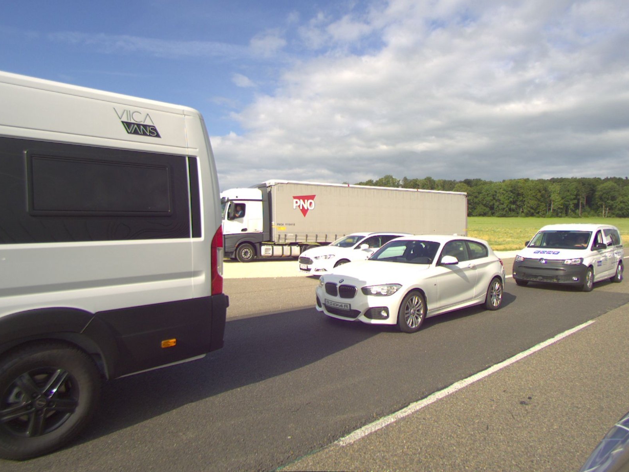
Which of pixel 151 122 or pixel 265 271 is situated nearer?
pixel 151 122

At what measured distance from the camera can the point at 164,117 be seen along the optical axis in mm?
3172

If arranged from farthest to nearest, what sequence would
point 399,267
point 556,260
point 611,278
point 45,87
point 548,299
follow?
point 611,278 → point 556,260 → point 548,299 → point 399,267 → point 45,87

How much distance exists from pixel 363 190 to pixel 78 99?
2013cm

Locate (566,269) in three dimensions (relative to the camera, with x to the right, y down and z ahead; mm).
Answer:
(6333, 799, 9826)

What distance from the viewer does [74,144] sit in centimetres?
270

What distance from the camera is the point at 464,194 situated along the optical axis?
25632mm

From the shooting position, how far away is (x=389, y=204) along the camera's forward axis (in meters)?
23.1

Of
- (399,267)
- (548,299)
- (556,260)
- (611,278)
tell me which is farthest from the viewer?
(611,278)

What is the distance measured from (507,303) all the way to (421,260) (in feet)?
9.76

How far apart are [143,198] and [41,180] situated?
6.32ft

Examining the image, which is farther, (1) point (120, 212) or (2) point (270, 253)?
(2) point (270, 253)

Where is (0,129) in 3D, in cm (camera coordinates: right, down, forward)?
(-199, -65, 246)

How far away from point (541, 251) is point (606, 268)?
2080 mm

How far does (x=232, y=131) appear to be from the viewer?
3341 millimetres

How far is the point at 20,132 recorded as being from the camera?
2.54m

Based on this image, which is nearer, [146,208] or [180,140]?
[146,208]

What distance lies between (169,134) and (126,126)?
328mm

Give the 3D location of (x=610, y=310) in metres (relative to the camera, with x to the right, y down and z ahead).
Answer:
(5.66, 1.36, 7.47)

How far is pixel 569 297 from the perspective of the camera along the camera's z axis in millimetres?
8875

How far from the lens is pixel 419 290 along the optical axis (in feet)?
20.0

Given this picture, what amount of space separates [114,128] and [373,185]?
2037 centimetres

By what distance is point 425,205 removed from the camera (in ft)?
79.6
